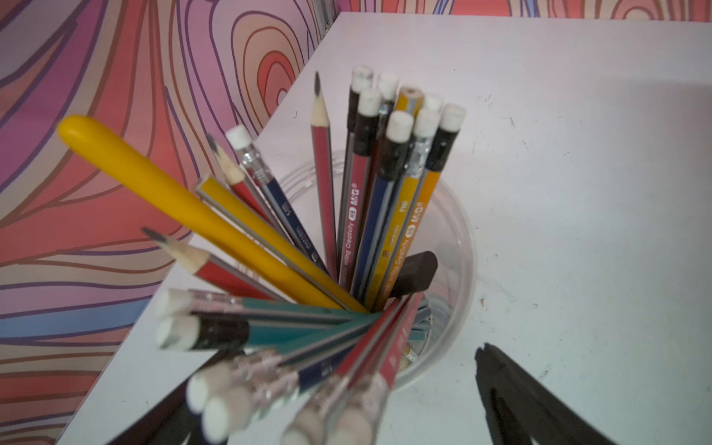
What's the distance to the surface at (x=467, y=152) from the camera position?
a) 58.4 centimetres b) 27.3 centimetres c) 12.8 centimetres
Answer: b
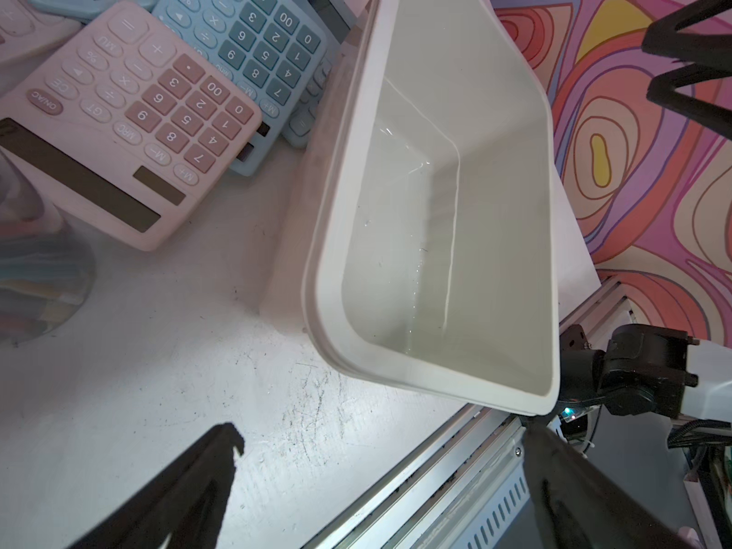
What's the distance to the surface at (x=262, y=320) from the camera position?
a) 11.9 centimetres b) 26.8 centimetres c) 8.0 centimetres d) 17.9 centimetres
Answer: b
